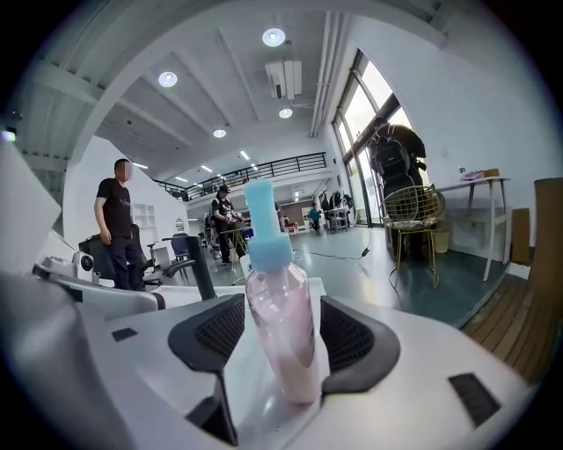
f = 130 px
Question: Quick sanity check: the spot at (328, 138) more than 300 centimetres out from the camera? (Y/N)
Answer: Y.

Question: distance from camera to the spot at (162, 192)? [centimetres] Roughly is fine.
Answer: 352 centimetres.

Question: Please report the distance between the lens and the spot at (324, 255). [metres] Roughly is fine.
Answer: 2.06 metres.

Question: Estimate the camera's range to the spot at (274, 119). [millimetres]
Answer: 5101 millimetres.

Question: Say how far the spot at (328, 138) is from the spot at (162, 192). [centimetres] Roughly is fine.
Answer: 657 centimetres.

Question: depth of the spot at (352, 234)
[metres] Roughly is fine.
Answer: 3.26 metres.

